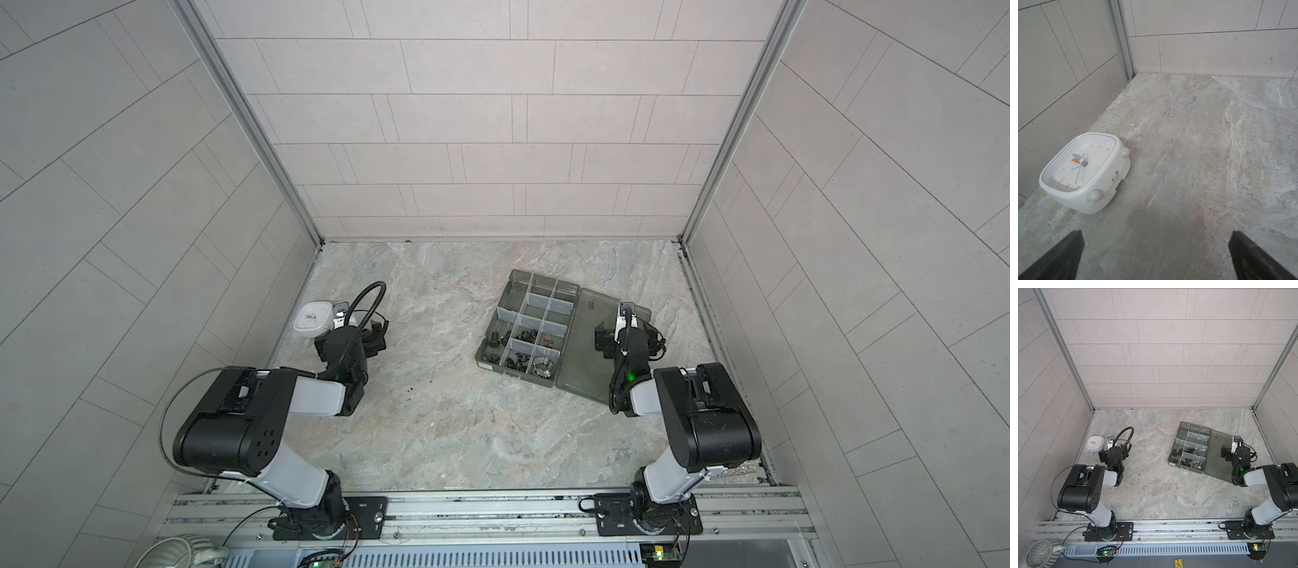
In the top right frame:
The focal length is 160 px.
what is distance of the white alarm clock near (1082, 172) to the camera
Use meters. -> That's 0.181 meters.
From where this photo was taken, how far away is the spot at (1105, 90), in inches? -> Estimated at 15.9 inches.
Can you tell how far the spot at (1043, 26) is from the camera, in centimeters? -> The depth is 25.7 centimeters.
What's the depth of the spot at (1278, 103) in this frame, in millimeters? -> It's about 278 millimeters away.
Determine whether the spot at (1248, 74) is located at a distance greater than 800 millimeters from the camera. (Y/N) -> N
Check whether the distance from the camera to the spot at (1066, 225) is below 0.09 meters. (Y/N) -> N
